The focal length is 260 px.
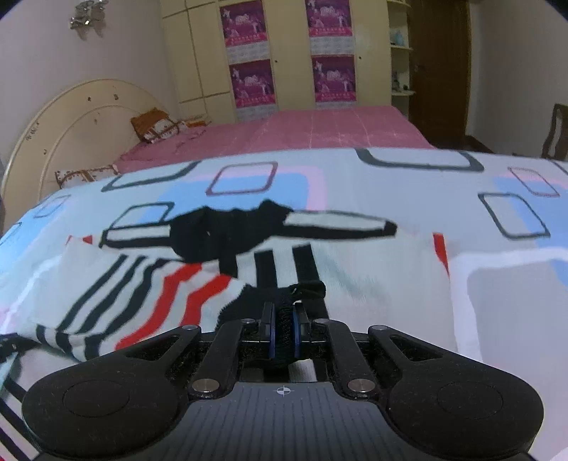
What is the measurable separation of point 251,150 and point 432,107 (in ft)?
8.17

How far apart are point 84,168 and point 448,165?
1630 mm

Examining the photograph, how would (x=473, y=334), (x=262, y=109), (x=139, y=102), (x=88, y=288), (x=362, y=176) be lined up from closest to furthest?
(x=473, y=334), (x=88, y=288), (x=362, y=176), (x=139, y=102), (x=262, y=109)

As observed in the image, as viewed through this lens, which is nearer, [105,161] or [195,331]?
[195,331]

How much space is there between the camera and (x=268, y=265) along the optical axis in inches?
9.77

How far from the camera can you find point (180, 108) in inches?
87.33

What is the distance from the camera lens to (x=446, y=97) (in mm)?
2306

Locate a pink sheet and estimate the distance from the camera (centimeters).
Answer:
(337,127), 132.5 centimeters

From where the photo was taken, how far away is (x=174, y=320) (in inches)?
8.01

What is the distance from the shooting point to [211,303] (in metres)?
0.22

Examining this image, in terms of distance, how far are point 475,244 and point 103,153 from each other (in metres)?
1.78

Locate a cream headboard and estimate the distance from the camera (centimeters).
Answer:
(81,120), 105.2 centimeters

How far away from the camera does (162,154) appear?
1.47m

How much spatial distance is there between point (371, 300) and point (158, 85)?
7.970 ft

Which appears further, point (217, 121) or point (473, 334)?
point (217, 121)

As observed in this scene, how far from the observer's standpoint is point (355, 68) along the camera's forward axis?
1927 millimetres

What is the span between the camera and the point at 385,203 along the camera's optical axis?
0.32 meters

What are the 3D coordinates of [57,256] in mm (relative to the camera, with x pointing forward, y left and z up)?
(320, 380, -18)

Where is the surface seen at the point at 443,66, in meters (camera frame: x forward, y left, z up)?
(2.058, -1.763, 2.006)
